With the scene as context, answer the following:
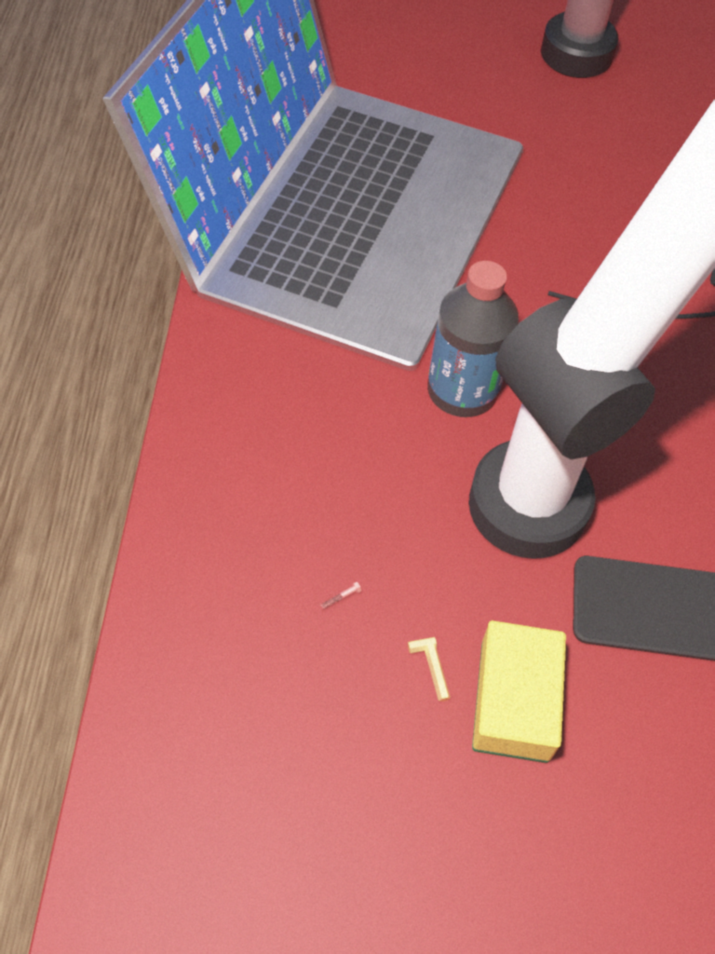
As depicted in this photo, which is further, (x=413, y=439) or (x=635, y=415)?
(x=413, y=439)

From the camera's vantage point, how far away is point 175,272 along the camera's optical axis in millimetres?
2010

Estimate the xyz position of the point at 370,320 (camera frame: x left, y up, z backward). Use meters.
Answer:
(-0.012, 0.144, -0.963)

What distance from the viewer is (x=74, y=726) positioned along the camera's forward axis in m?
1.526

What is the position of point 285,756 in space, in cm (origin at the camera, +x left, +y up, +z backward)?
(5.2, -20.1, -75.5)

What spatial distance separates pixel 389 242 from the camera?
101.8cm

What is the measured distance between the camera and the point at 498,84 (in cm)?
117.4

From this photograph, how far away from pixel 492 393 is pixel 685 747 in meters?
0.328

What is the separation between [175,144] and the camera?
0.904 metres

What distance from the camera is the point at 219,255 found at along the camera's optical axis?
99.5 centimetres

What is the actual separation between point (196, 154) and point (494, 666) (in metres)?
0.521

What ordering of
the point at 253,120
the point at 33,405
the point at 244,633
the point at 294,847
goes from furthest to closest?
the point at 33,405 → the point at 253,120 → the point at 244,633 → the point at 294,847

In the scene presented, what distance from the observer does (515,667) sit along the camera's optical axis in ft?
2.479

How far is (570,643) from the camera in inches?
31.99

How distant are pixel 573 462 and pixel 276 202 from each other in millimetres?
445

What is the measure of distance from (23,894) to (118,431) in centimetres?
75.6

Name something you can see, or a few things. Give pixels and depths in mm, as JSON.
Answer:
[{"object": "bottle", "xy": [471, 342], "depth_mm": 839}, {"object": "hex key", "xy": [433, 664], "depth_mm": 789}]

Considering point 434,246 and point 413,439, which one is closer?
point 413,439
